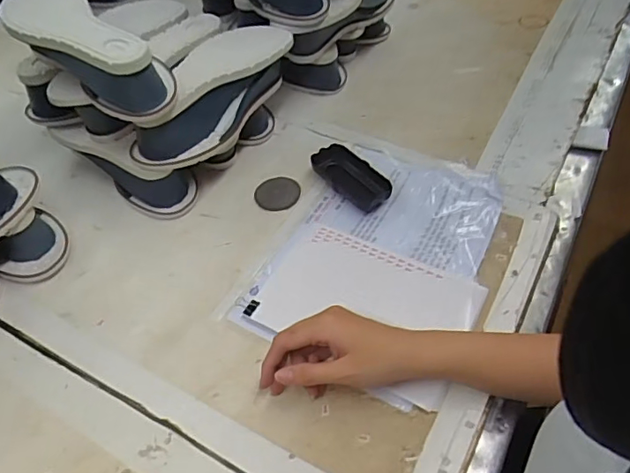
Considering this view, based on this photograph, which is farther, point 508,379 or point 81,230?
point 81,230

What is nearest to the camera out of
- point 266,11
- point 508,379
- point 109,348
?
point 508,379

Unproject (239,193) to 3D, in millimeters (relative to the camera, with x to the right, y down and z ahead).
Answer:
(-96, -54, 676)

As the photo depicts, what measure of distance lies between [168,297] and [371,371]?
0.809 feet

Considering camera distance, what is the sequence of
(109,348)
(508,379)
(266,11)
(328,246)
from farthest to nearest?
1. (266,11)
2. (328,246)
3. (109,348)
4. (508,379)

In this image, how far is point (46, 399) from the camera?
51.2 cm

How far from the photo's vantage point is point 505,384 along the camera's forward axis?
0.47 m

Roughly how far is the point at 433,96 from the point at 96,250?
20.14 inches

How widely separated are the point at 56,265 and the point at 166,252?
0.403 feet

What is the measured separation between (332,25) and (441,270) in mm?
363

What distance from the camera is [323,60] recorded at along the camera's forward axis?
763mm

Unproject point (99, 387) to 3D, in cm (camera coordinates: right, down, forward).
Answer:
(-20.9, 14.7, 51.6)

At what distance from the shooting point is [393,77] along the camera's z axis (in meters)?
0.82

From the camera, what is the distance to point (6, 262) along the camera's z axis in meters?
0.60

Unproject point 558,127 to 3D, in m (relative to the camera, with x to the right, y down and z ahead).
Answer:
(0.332, -0.149, 0.726)

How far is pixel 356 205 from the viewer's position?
646 millimetres

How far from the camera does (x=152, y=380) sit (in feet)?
1.70

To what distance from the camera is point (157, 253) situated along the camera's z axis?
0.62 meters

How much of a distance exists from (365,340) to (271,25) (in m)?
0.44

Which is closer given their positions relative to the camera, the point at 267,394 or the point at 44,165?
the point at 267,394

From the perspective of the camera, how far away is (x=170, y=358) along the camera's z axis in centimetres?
53.1

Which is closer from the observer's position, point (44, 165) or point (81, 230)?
point (81, 230)

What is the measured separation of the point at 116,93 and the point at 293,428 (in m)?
0.38
